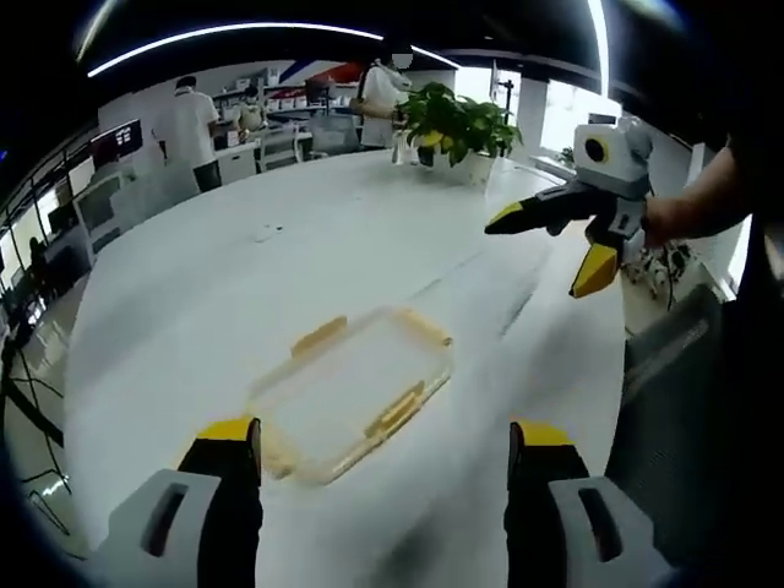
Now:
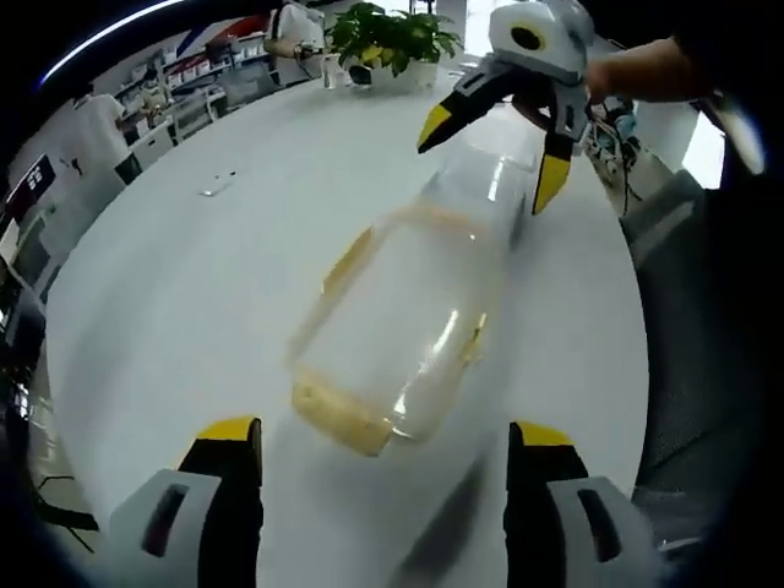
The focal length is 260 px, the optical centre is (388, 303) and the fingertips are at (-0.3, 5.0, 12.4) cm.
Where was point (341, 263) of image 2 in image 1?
[309, 338]
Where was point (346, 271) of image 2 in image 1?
[313, 345]
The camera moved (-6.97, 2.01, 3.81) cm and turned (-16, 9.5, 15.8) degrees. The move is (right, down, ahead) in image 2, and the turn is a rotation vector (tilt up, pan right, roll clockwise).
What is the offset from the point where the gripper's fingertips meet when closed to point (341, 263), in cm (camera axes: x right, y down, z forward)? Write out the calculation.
In image 1: (309, 338)
Lens distortion: small
With the camera's turn undone = (309, 338) rotated by (16, -9.5, -15.8) degrees = (264, 293)
Shift in x = 264 - 341 = -77 px
Pixels from centre = 264 - 388 = -124 px
Depth = (focal length · move right - pixels from centre · move ahead) / shift = (260 · (-6.97) - (-124) · 3.81) / (-77) = (-1812.2 - (-472.44)) / (-77) = -1339.76 / (-77) = 17.4 cm
Right of the camera = (x - centre x) · depth / focal length = (341 - 388) · 17.4 / 260 = -3.1 cm
Down from the camera = (y - centre y) · depth / focal length = (263 - 303) · 17.4 / 260 = -2.7 cm
Offset = (right, down, depth) - fingertips = (-3.1, -2.7, 17.4) - (-0.3, 5.0, 12.4) = (-2.8, -7.7, 5.0) cm
Between the fingers? no
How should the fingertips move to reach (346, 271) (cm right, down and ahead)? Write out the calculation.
In image 1: (313, 345)
Lens distortion: small
With the camera's turn undone = (313, 345) rotated by (16, -9.5, -15.8) degrees = (271, 299)
Shift in x = 271 - 346 = -75 px
Pixels from centre = 271 - 388 = -117 px
Depth = (focal length · move right - pixels from centre · move ahead) / shift = (260 · (-6.97) - (-117) · 3.81) / (-75) = (-1812.2 - (-445.77)) / (-75) = -1366.43 / (-75) = 18.2 cm
Right of the camera = (x - centre x) · depth / focal length = (346 - 388) · 18.2 / 260 = -2.9 cm
Down from the camera = (y - centre y) · depth / focal length = (271 - 303) · 18.2 / 260 = -2.2 cm
Offset = (right, down, depth) - fingertips = (-2.9, -2.2, 18.2) - (-0.3, 5.0, 12.4) = (-2.6, -7.2, 5.8) cm
Between the fingers? no
